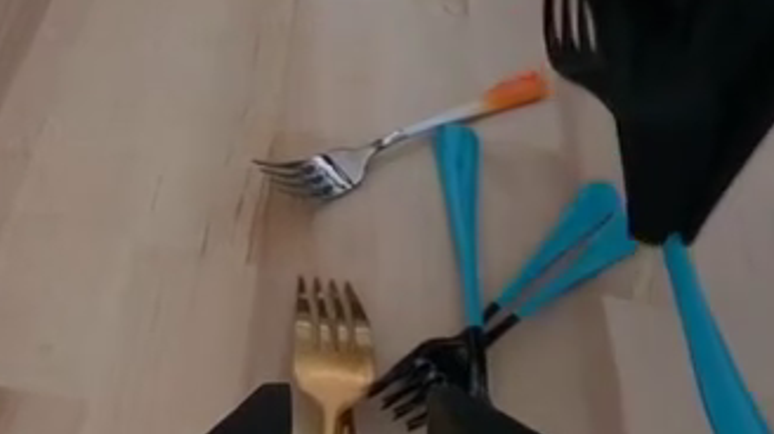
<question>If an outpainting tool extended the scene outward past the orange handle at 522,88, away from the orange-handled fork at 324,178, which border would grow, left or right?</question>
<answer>Right</answer>
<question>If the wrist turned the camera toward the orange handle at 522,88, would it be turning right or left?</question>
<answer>Right</answer>
